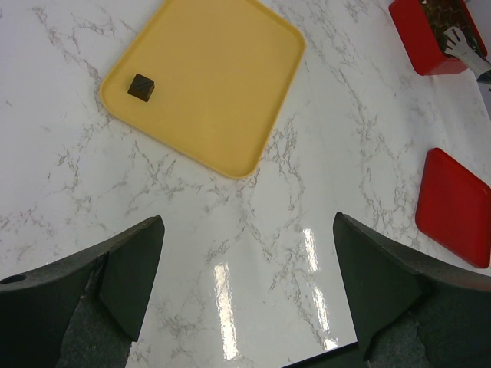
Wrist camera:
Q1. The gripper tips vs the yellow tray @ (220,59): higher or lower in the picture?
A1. Lower

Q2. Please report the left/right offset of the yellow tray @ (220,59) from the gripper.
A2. Left 4.1 centimetres

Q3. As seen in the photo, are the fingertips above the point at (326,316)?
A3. Yes

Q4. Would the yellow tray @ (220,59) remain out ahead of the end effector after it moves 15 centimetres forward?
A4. Yes

